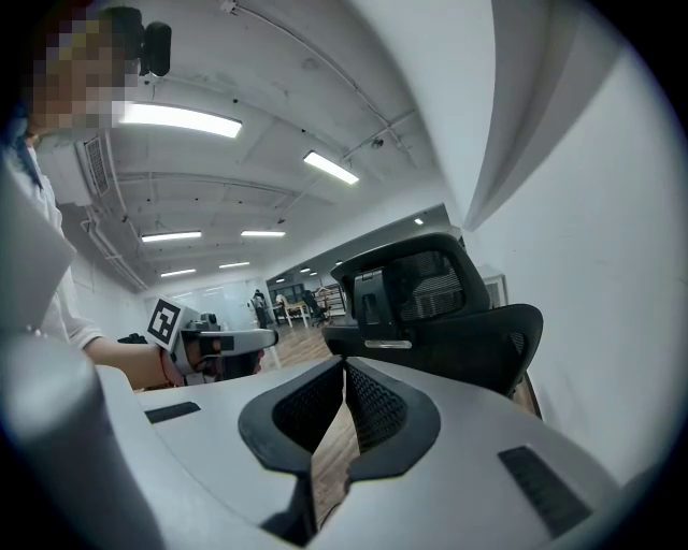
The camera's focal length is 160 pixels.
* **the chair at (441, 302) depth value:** 29.9 centimeters
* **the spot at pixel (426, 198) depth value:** 343.4 centimeters
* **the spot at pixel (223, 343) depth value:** 17.6 centimeters
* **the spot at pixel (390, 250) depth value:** 30.7 centimeters
